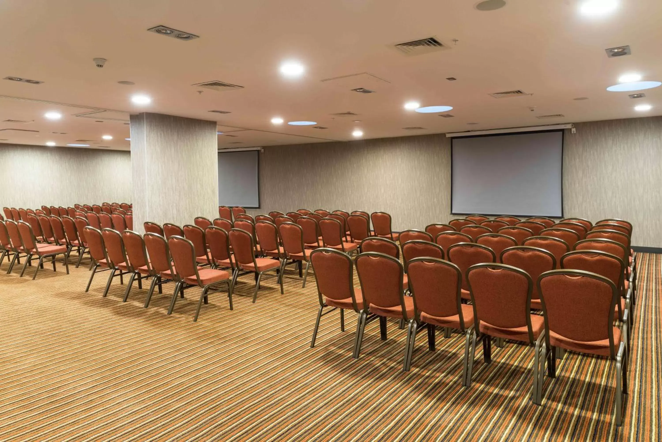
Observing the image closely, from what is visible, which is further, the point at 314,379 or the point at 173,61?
the point at 173,61

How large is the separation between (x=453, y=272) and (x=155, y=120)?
323 inches

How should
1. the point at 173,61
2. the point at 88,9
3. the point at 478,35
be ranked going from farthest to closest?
1. the point at 173,61
2. the point at 478,35
3. the point at 88,9

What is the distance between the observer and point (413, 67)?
5.88 metres

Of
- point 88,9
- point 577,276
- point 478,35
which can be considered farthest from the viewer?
point 478,35

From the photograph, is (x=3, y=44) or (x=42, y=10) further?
(x=3, y=44)

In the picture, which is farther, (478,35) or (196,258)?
(196,258)

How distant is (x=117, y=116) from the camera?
1013 centimetres

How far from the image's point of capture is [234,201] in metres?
20.2

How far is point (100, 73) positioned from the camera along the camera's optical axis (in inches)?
242

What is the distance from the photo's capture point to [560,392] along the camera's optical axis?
3.61 metres

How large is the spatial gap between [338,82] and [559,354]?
4.57 meters

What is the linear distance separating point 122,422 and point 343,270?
2.18 m

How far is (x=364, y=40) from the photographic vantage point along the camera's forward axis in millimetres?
4730

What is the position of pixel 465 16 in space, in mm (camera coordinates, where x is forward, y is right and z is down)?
(4062, 1203, -1822)

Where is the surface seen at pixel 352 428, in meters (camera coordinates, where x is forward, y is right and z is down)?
(3.14, 0.15, 1.43)

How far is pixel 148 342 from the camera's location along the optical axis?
488cm

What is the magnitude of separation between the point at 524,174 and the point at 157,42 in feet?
36.8

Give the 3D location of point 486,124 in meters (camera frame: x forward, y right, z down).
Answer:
(12.16, 4.15, -2.59)

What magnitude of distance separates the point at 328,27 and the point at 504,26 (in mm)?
1686

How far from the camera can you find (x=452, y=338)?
193 inches

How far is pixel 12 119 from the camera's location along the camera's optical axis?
10812 millimetres

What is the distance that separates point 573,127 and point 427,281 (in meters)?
10.5
